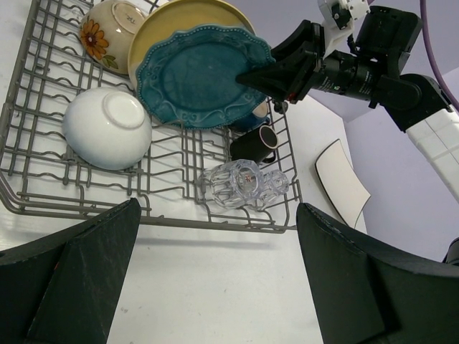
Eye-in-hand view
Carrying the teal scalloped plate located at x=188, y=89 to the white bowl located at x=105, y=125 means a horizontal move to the left in the frame.
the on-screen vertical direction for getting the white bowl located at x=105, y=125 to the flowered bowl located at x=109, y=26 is up
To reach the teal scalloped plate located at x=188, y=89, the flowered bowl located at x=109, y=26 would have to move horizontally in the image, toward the right.
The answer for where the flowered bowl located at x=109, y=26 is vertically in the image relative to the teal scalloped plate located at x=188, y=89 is up.
